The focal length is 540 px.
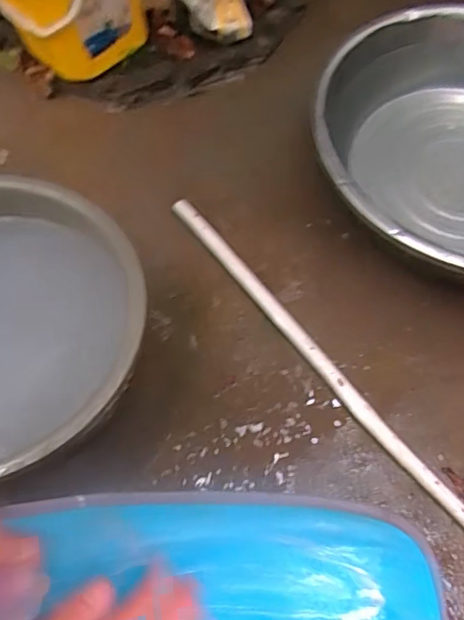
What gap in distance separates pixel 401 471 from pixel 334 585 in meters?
0.532

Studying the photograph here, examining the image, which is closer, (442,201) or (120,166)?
(442,201)

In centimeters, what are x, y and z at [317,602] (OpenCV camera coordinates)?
(6.2, 21.0, 36.0)

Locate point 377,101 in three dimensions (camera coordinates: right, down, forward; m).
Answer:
(0.299, -0.411, 1.131)

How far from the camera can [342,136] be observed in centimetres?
112.4

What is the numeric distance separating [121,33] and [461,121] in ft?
2.330

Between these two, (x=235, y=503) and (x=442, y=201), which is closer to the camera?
(x=235, y=503)

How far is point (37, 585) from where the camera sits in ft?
1.118

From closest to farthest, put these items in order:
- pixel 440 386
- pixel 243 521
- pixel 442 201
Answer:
1. pixel 243 521
2. pixel 440 386
3. pixel 442 201

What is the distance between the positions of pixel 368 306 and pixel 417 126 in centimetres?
39.1

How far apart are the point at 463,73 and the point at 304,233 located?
440 mm

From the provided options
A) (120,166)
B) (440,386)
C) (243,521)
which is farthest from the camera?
(120,166)

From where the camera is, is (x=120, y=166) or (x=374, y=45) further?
(x=120, y=166)

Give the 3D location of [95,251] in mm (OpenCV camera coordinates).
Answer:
(-223, -90, 940)

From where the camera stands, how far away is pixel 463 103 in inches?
43.65

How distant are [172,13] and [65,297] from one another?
0.690 m

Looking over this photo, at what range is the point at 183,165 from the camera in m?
1.239

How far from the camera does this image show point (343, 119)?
1.127 m

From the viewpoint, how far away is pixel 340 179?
93.1cm

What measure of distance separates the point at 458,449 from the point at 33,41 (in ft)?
3.767

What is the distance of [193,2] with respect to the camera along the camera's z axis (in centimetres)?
122.3

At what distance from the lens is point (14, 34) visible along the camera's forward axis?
1.292 m

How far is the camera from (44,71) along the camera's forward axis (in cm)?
125.1
